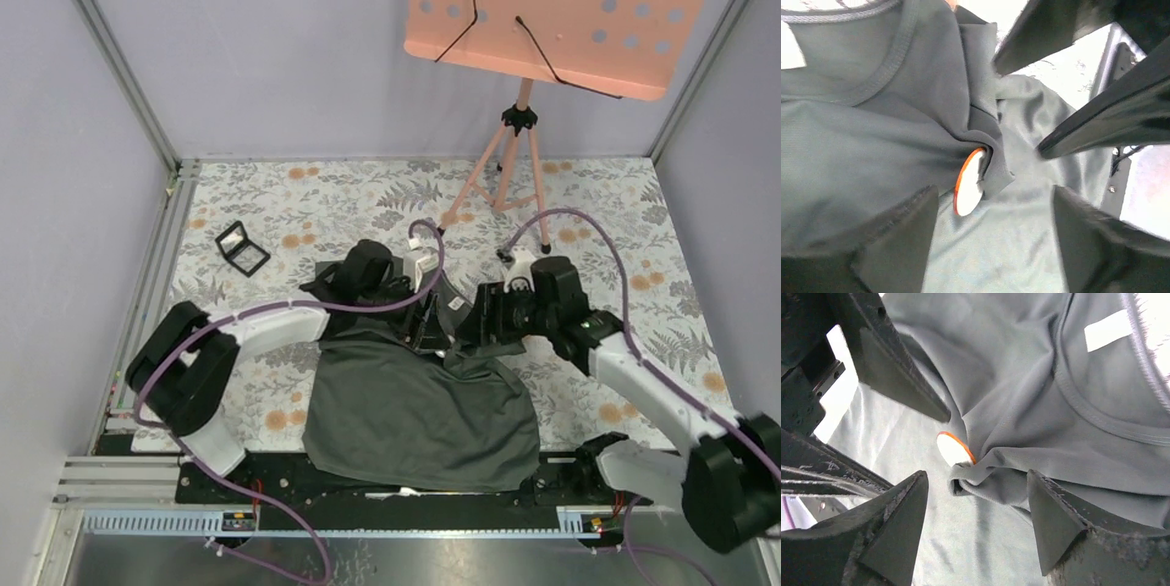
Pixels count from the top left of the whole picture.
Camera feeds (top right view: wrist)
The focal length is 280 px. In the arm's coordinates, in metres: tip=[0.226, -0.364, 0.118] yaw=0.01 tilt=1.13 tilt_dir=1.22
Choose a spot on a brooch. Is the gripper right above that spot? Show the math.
Brooch: pixel (969, 183)
Where the gripper would land: (971, 193)
Gap right in the picture ≈ -0.004 m
Gap up in the picture ≈ 0.007 m
Picture right, in the arm's axes = (cos(yaw), sin(yaw)) = (cos(0.01), sin(0.01)) = (1.000, 0.010)
Picture up, in the arm's axes = (-sin(yaw), cos(yaw)) = (-0.010, 1.000)
Move = gap right × picture right + gap up × picture up = -0.004 × (1.000, 0.010) + 0.007 × (-0.010, 1.000) = (-0.004, 0.007) m
Goal = tip + move = (0.226, -0.364) + (-0.004, 0.007) = (0.222, -0.357) m
Distance to move = √((-0.004)² + 0.007²) = 0.008 m
Lined up (within 0.02 m)? 0.008 < 0.02, so yes
